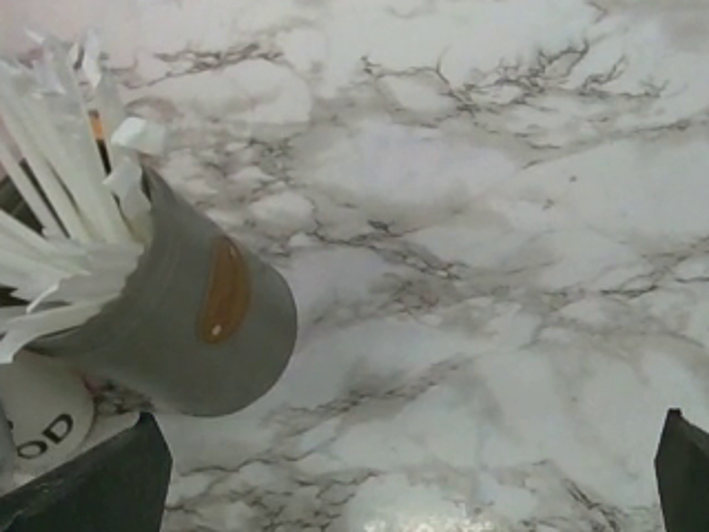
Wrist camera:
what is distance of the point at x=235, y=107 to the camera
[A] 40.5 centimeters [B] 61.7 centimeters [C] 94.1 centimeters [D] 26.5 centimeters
B

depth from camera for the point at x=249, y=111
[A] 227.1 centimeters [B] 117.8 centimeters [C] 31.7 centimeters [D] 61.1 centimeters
D

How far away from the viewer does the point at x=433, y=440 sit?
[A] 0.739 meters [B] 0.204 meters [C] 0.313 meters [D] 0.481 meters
D

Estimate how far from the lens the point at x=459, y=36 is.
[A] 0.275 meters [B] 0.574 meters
B

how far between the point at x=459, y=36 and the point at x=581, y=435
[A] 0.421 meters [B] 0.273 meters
B

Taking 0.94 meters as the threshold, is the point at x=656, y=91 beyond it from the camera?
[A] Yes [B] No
B

